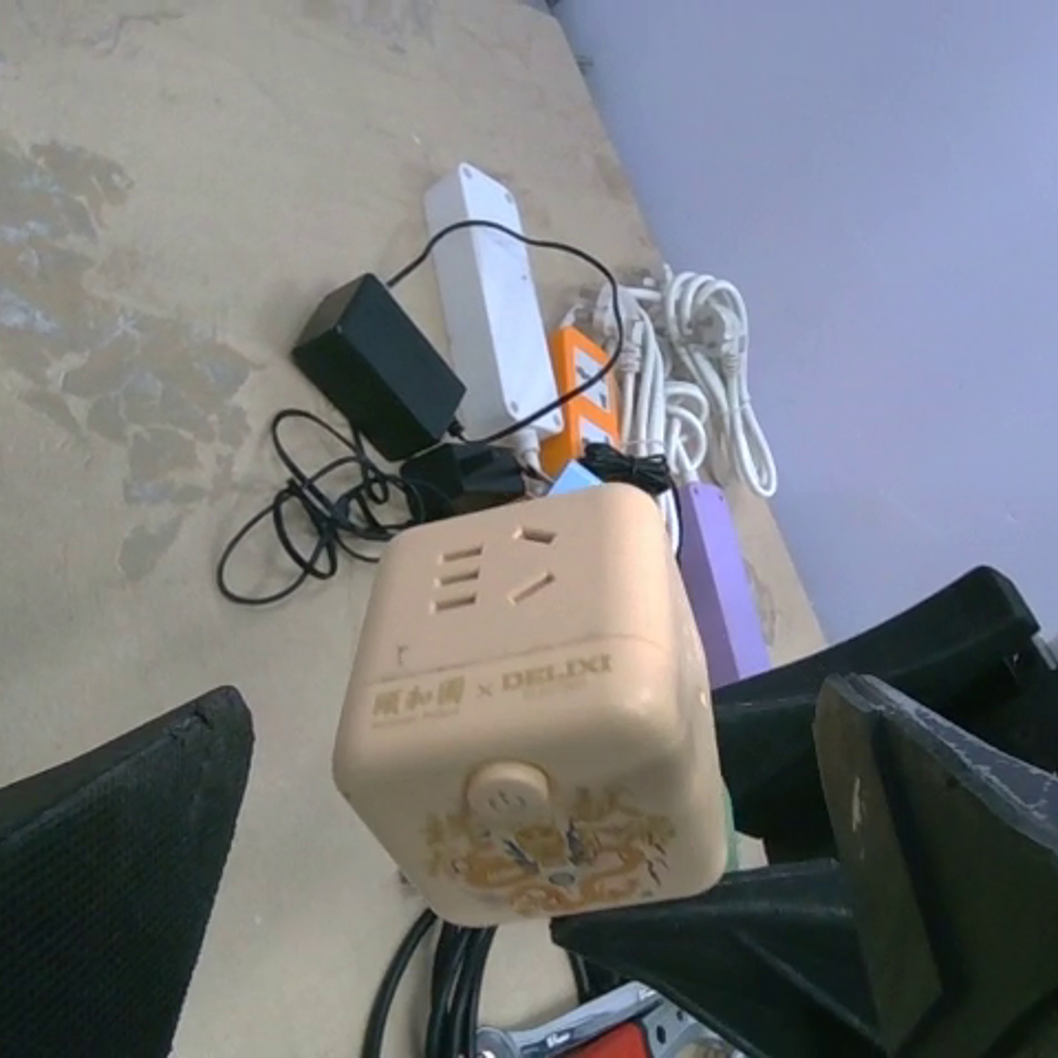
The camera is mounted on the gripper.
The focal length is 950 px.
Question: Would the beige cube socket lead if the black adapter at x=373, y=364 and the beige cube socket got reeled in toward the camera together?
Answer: yes

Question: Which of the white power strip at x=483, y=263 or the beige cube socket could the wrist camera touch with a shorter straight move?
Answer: the beige cube socket

